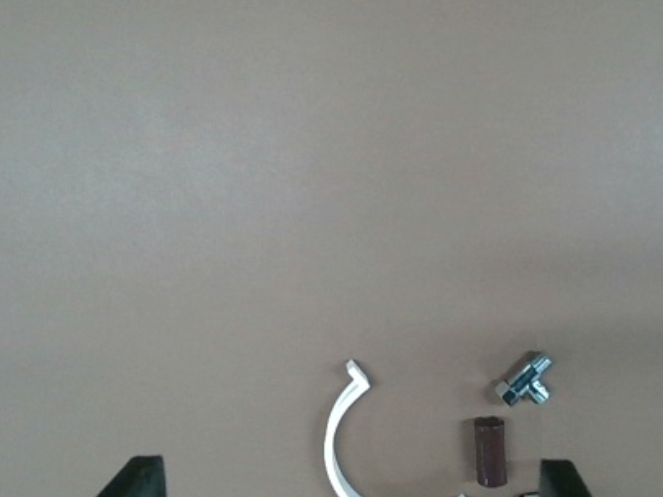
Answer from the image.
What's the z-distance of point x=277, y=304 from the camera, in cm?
~61.1 cm

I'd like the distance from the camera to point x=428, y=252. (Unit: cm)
~60.0 cm

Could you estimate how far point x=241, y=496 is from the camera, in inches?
~24.7 in

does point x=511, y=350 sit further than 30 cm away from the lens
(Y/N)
Y

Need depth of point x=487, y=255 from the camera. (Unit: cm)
~59.7 cm

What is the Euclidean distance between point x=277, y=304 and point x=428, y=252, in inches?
~6.0 in

